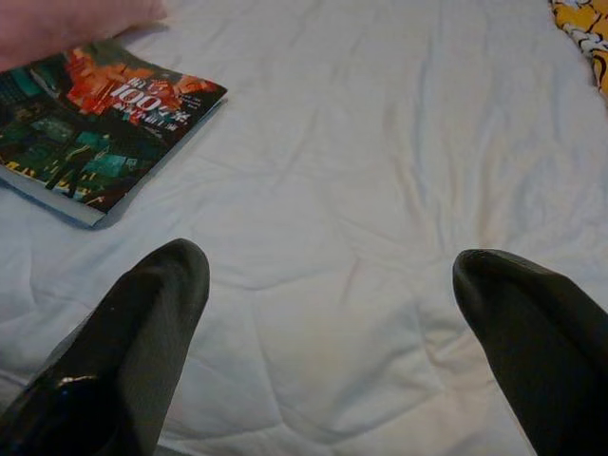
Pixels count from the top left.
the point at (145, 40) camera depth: 457 mm.
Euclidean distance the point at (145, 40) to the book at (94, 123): 172 mm.
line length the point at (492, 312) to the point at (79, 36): 458 mm.
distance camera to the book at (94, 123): 344 mm.
